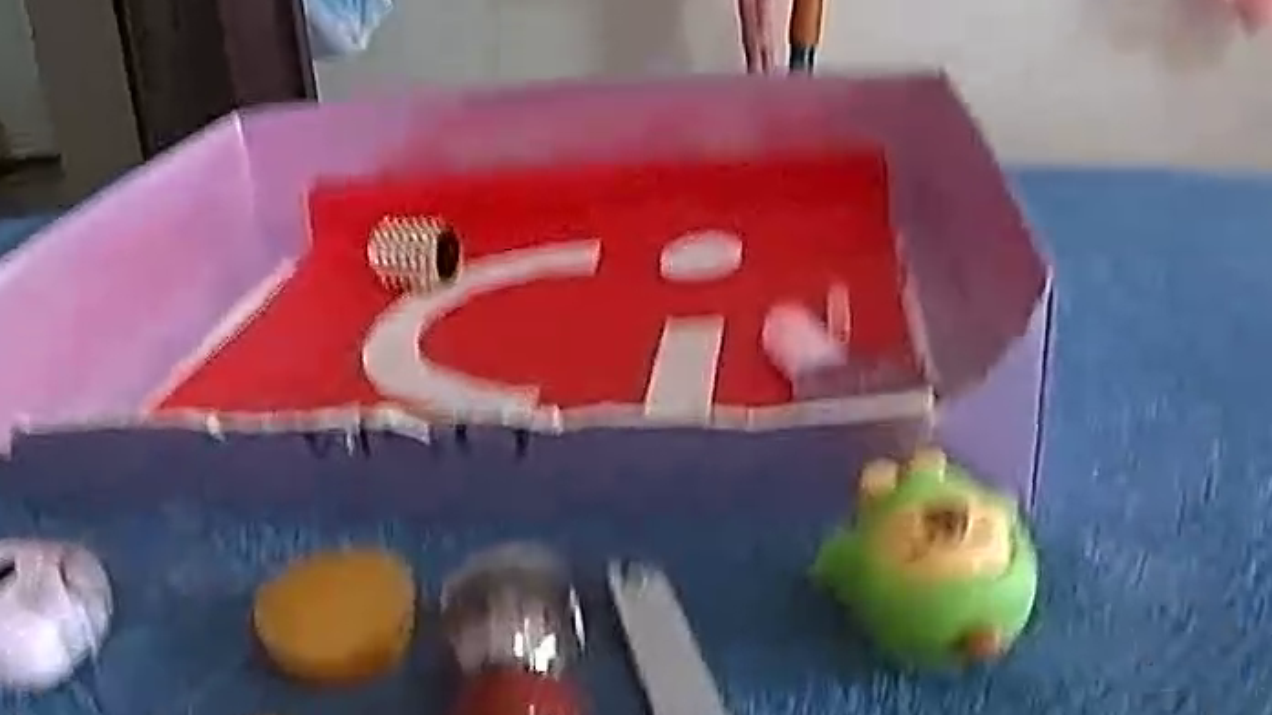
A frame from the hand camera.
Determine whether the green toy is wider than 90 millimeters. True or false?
false

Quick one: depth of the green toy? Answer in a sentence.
I'd estimate 220 millimeters.

